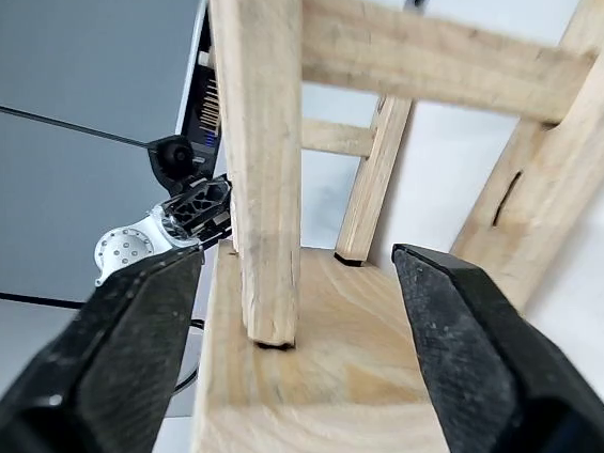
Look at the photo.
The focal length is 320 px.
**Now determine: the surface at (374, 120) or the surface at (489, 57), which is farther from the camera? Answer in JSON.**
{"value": "surface at (374, 120)"}

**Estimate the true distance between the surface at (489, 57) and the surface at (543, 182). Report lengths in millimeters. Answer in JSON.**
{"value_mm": 55}

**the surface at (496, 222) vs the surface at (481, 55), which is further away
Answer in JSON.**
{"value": "surface at (496, 222)"}

